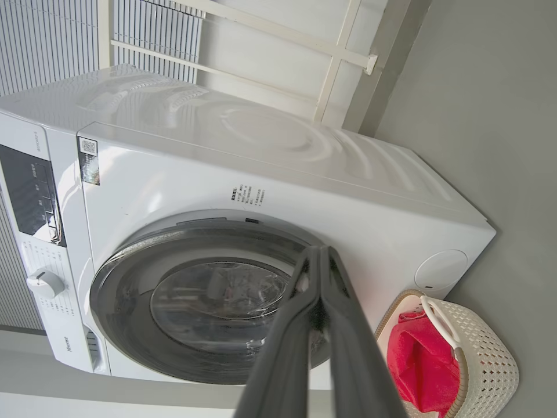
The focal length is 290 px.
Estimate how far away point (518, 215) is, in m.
0.519
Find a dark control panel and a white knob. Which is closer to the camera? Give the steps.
Dark control panel: at (29, 191), depth ≈ 39.6 cm
White knob: at (43, 284), depth ≈ 46.6 cm
Comparison: 39.6 < 46.6
Answer: dark control panel
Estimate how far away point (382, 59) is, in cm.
110.2
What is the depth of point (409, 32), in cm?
100.5
